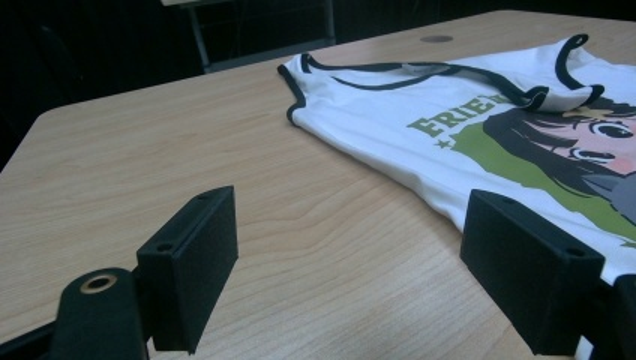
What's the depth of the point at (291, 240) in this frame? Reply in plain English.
The range from the camera to the point at (291, 240) is 18.1 cm.

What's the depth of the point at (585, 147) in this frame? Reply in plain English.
The range from the camera to the point at (585, 147) is 22.1 cm.

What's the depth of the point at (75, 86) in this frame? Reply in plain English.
The range from the camera to the point at (75, 86) is 127.2 cm.

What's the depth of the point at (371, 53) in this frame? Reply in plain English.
The range from the camera to the point at (371, 53) is 47.4 cm.

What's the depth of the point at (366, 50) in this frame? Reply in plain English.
The range from the camera to the point at (366, 50) is 49.2 cm.

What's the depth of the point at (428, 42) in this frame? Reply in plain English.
The range from the camera to the point at (428, 42) is 49.4 cm.

